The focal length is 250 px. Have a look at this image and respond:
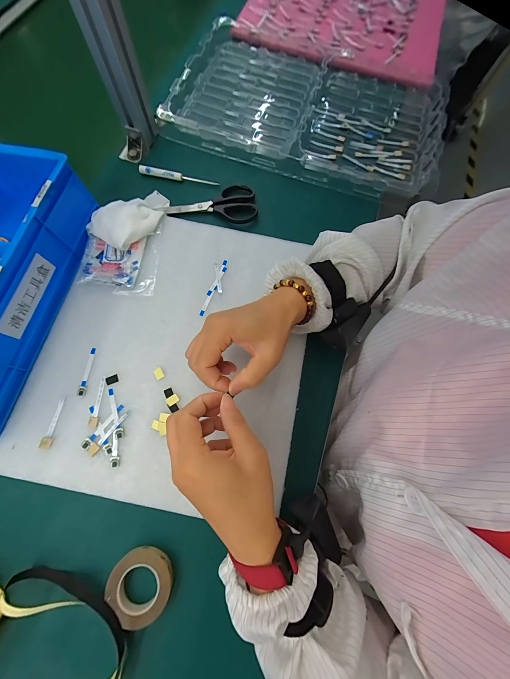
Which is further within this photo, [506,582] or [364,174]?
[364,174]

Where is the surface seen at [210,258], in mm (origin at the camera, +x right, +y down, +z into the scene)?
(-66, -118, 371)

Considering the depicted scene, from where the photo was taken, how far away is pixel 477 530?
165 millimetres

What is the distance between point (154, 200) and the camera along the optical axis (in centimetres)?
40.6

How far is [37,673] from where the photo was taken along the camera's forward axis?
24.0cm

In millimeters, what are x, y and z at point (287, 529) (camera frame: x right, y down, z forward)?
(28, 166, 217)

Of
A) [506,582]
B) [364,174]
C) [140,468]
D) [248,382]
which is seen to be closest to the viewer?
[506,582]

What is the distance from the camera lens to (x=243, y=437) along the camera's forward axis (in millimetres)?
221

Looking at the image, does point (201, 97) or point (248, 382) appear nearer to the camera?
point (248, 382)

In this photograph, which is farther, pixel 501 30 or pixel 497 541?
pixel 501 30

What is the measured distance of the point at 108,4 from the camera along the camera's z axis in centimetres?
30.4

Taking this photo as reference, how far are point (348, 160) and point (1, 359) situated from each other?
57.9cm

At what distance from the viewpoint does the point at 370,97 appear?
0.477 meters

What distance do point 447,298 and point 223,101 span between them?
0.531 metres

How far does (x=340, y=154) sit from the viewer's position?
447 mm

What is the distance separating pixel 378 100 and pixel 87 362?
2.158ft

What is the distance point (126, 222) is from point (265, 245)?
0.653 feet

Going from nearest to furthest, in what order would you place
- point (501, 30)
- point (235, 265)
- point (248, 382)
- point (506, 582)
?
point (506, 582) < point (248, 382) < point (235, 265) < point (501, 30)

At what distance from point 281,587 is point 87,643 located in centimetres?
23.1

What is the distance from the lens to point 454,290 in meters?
0.228

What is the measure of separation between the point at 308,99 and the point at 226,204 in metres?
0.289

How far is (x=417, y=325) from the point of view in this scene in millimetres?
261

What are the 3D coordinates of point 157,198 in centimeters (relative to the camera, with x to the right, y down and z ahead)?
(-15.7, -22.7, 41.0)
